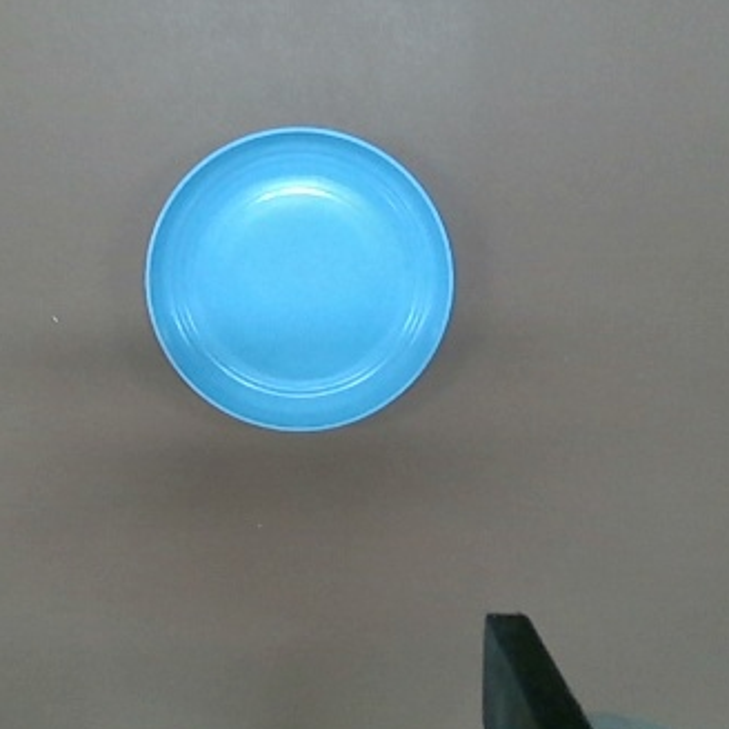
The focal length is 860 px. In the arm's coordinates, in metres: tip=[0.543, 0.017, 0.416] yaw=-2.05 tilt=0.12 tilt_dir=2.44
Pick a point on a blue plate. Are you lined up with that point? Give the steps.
Blue plate: at (303, 281)
Spot straight below the gripper: (288, 274)
Error right in the picture ≈ 0.010 m
Error up in the picture ≈ -0.005 m
Picture right, in the arm's axes = (cos(yaw), sin(yaw)) = (cos(-2.05), sin(-2.05)) = (-0.461, -0.887)
Picture up, in the arm's axes = (-sin(yaw), cos(yaw)) = (0.887, -0.461)
Move = error right × picture right + error up × picture up = 0.010 × (-0.461, -0.887) + (-0.005) × (0.887, -0.461) = (-0.009, -0.007) m
Goal = tip + move = (0.543, 0.017) + (-0.009, -0.007) = (0.534, 0.010) m
Length of the move = √((-0.009)² + (-0.007)²) = 0.011 m
Lined up (within 0.02 m)? 0.011 < 0.02, so yes
